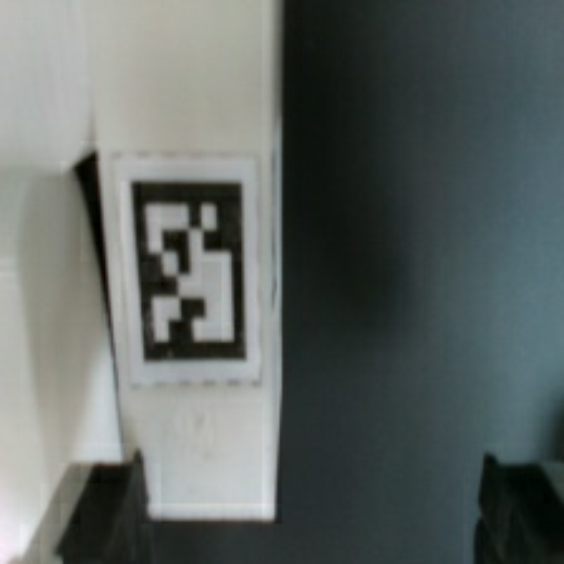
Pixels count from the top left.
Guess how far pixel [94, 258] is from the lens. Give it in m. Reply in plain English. Its depth is about 0.104 m.
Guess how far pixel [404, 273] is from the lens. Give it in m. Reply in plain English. Its depth is about 0.103 m.
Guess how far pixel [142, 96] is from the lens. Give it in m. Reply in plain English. Its depth is about 0.065 m.
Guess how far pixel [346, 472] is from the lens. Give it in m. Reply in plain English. Its depth is about 0.115 m.
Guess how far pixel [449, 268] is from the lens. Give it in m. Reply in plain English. Its depth is about 0.102 m.
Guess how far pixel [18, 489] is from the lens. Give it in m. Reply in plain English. Its depth is about 0.086 m.
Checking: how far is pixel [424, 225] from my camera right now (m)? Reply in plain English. 0.101 m.
